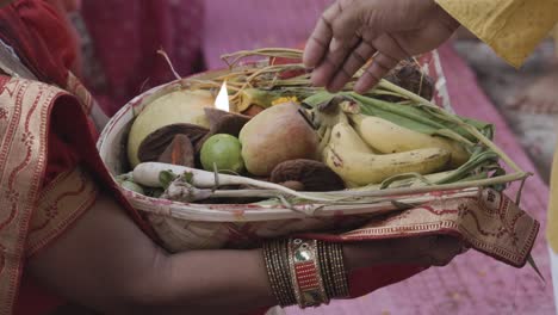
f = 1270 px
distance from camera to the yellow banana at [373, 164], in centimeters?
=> 128.3 cm
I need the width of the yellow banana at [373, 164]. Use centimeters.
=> 2.9 cm
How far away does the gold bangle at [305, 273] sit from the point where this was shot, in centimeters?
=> 121.9 cm
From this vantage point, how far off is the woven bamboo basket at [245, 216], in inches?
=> 47.6 in
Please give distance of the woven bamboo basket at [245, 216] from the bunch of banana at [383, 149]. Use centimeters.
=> 19.2 cm
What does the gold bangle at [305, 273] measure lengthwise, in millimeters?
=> 66 mm
